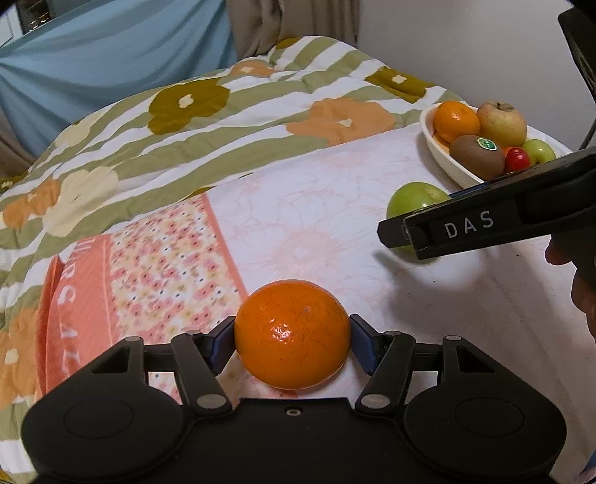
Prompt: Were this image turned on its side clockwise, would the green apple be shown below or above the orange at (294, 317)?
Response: below

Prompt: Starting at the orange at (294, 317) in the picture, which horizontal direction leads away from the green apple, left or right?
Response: left

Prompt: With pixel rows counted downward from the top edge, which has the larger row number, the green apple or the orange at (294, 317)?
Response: the orange

